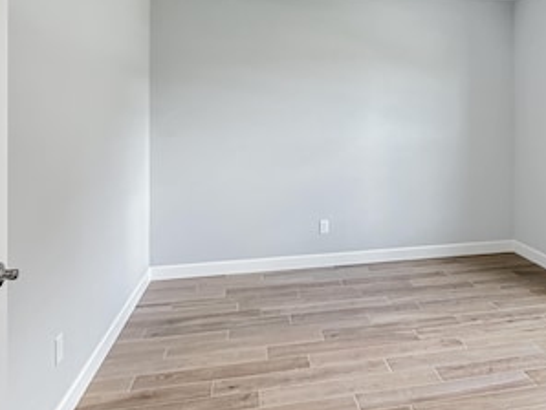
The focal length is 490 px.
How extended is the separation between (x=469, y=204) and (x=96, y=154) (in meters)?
3.31

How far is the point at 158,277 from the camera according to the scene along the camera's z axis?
4.44m

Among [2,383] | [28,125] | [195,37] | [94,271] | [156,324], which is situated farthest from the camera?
[195,37]

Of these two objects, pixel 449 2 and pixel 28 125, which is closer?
pixel 28 125

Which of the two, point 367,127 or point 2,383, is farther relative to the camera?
point 367,127

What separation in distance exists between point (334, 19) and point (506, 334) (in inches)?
116

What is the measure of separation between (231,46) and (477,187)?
2.63m

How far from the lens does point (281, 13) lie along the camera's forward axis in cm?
419

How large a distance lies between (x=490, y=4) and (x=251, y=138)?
2.61 m

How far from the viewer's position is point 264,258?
4.48 metres

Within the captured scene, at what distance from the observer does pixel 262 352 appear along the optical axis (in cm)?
296

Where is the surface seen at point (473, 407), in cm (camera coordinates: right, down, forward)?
(94, 94, 220)

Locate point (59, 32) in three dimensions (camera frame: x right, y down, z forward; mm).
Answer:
(-870, -747, 2232)

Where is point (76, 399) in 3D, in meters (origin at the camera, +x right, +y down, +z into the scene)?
(-0.87, 0.89, 2.58)

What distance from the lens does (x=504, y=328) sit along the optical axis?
2960 mm

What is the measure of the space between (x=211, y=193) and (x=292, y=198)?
69 cm

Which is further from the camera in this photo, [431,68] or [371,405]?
[431,68]

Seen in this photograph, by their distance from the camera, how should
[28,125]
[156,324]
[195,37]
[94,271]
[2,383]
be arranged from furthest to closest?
[195,37] → [156,324] → [94,271] → [28,125] → [2,383]

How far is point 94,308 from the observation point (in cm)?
288

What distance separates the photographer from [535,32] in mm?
3911

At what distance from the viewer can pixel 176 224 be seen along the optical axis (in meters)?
4.42

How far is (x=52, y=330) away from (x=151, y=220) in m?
2.15

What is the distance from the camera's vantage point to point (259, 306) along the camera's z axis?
3.68 meters
